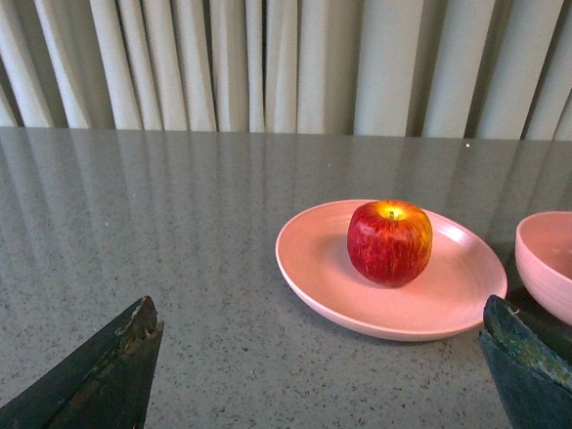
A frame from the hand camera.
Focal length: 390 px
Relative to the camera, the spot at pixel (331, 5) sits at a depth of sixty-three centimetres.
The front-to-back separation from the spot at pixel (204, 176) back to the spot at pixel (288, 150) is ten centimetres.
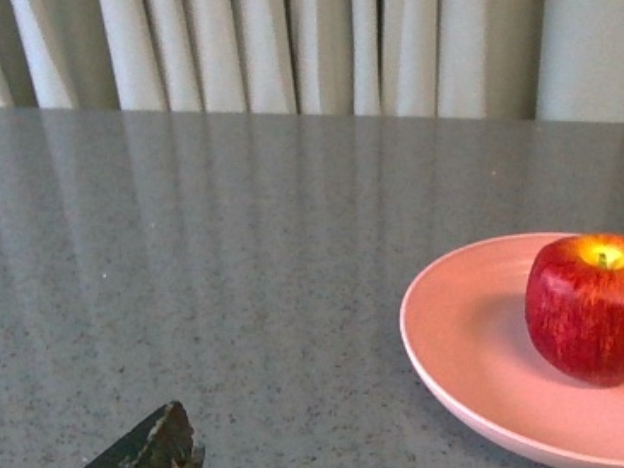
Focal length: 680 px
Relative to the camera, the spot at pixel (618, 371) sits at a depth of twenty-nine centimetres.
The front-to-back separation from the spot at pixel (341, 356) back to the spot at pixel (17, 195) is twenty-two centimetres.
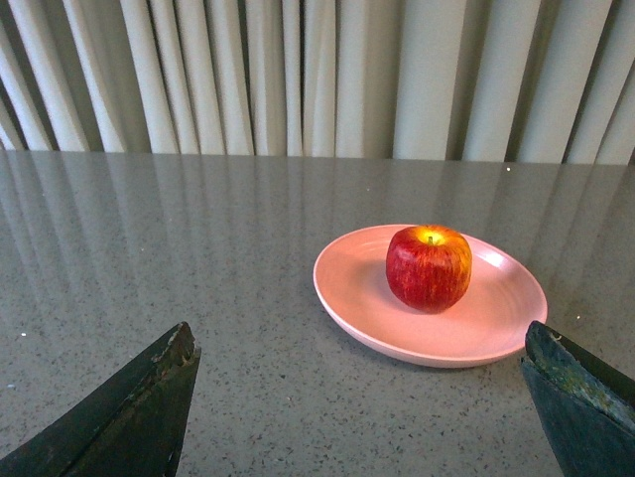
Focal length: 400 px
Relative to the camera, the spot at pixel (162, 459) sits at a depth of eight centimetres.
